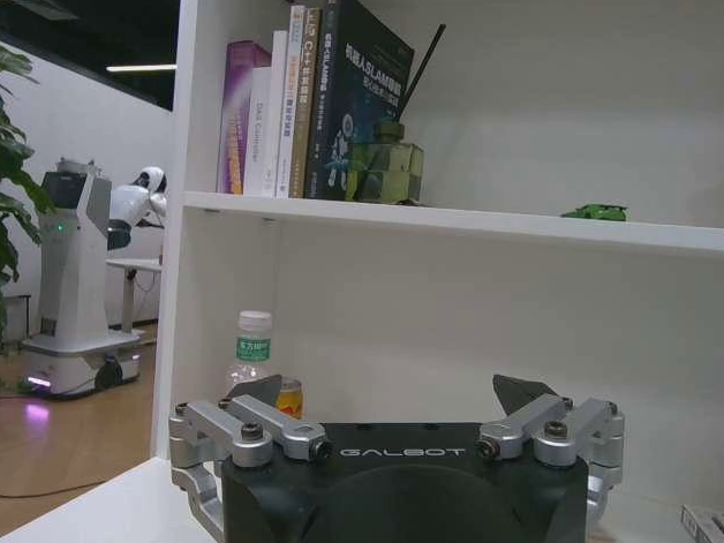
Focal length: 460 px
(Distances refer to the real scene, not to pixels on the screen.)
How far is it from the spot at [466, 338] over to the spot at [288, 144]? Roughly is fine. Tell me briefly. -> approx 37 centimetres
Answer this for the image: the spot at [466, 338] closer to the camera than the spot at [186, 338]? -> No.
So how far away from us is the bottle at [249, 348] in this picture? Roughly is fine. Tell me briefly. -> It's about 54 centimetres away.
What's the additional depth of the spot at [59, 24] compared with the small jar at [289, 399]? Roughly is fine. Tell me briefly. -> Estimated 576 centimetres.
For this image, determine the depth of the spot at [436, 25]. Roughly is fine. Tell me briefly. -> That's 67 centimetres.
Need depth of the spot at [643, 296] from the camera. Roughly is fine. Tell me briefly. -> It's 58 centimetres away.
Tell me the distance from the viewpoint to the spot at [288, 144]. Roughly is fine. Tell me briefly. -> Depth: 55 centimetres.
